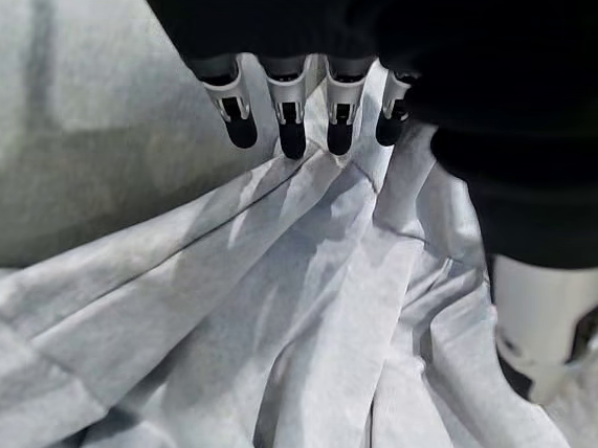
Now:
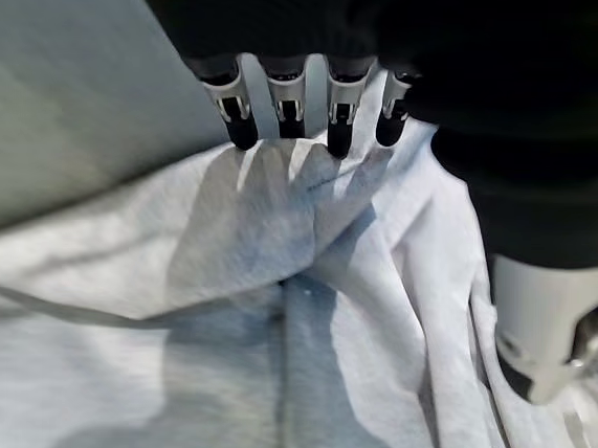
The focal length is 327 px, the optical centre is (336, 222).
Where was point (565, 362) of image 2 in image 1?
on the gripper
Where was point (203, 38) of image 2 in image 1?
on the gripper
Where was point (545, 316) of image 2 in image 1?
on the gripper
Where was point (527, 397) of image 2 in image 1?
on the gripper
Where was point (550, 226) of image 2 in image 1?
on the gripper
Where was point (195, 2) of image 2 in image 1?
on the gripper
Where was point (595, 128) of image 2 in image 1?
on the gripper
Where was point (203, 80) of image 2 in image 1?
on the gripper
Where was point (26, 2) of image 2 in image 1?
out of view
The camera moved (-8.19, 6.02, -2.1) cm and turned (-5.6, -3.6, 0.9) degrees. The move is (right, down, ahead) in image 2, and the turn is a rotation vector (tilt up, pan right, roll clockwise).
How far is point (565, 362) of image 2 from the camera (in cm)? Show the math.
Match in image 1: it moves with the camera, so can't triangulate
Estimated depth ≈ 7.7 cm
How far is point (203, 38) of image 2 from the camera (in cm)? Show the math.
Match in image 1: it moves with the camera, so can't triangulate
Estimated depth ≈ 7.3 cm
